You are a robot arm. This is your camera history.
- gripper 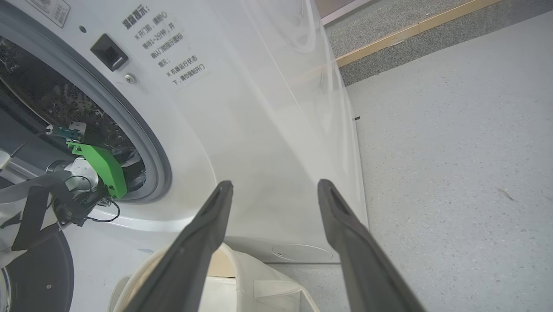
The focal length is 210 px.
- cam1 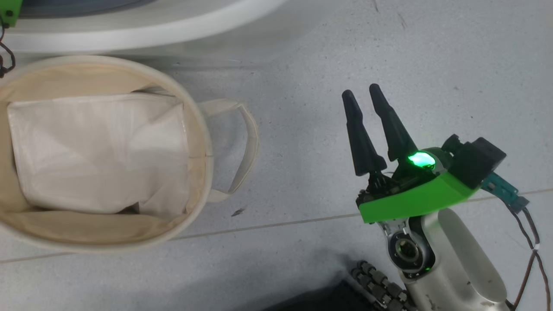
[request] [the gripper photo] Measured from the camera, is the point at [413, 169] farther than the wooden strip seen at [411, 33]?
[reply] No.
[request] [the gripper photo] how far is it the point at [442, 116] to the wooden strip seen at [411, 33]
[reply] A straight line from the point at [442, 116] to the wooden strip seen at [411, 33] would be 33.9 centimeters long.
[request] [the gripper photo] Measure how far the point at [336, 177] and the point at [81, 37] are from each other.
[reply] As the crow flies, the point at [336, 177] to the point at [81, 37] is 29.1 centimeters.
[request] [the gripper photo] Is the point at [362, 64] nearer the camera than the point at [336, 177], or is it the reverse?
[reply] Looking at the point at [362, 64] and the point at [336, 177], what sits nearer the lens is the point at [336, 177].
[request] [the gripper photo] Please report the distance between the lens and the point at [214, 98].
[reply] The depth of the point at [214, 98] is 15.6 centimeters.
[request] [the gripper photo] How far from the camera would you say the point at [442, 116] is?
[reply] From where the picture was taken, the point at [442, 116] is about 56.2 centimeters away.
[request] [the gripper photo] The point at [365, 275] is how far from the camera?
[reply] Along the camera's viewing axis, the point at [365, 275] is 6.0 centimeters out.
